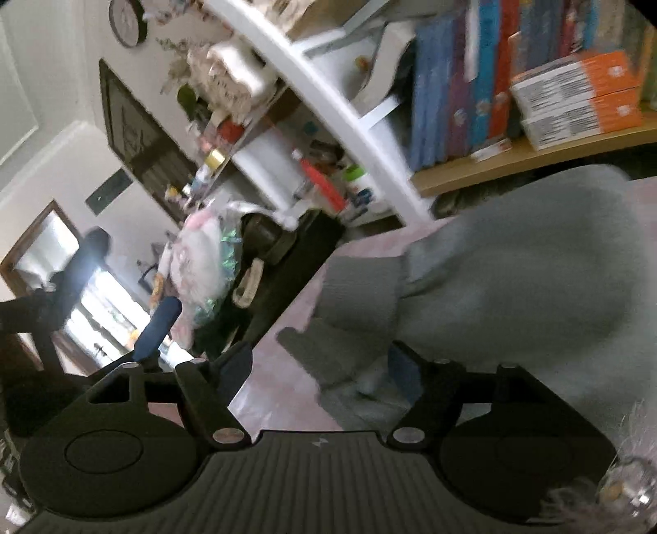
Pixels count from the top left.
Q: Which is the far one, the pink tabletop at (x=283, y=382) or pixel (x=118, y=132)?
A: Pixel (x=118, y=132) is deeper.
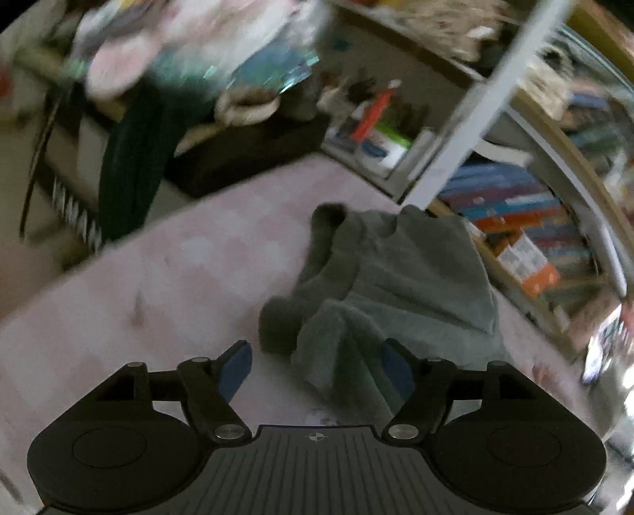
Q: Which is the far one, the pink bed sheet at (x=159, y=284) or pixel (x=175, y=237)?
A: Pixel (x=175, y=237) is deeper.
